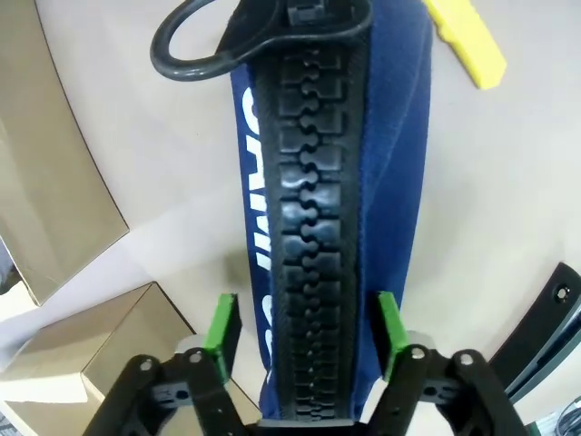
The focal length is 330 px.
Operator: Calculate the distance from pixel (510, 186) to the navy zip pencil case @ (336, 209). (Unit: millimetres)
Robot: 137 millimetres.
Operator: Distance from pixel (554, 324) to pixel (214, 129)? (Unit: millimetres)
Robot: 240 millimetres.
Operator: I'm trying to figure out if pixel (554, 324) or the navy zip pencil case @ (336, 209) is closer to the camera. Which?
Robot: The navy zip pencil case @ (336, 209).
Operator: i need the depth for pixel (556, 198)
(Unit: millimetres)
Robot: 152 millimetres.
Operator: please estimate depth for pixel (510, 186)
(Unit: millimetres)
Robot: 154 millimetres.
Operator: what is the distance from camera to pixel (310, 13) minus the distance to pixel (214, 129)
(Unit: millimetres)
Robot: -96 millimetres.
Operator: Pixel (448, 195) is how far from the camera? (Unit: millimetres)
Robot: 161 millimetres.
